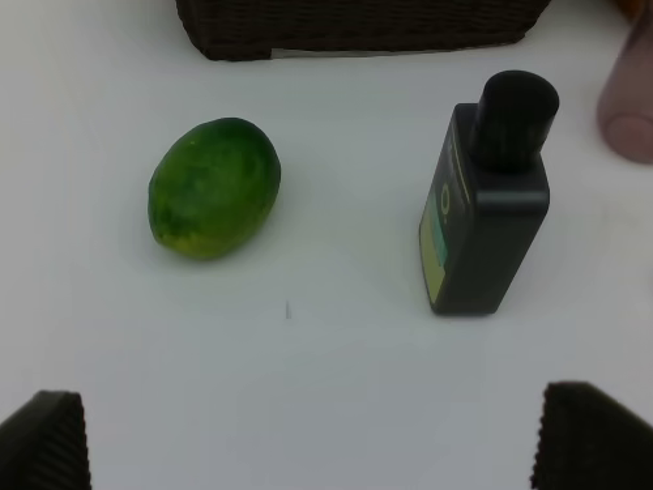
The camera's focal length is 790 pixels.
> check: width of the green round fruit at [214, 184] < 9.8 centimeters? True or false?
True
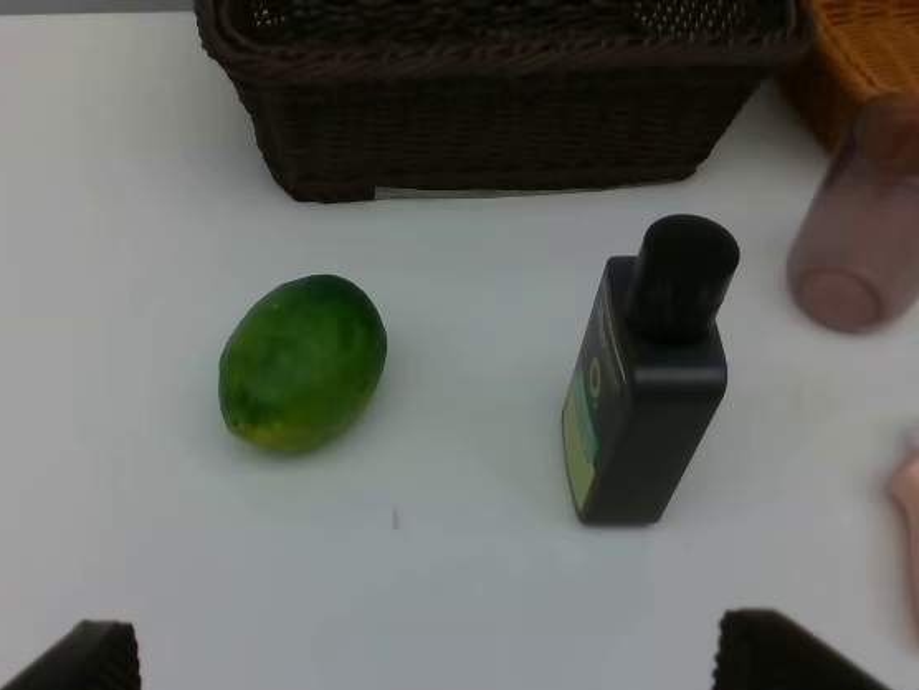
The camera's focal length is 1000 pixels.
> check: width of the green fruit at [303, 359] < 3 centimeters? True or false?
False
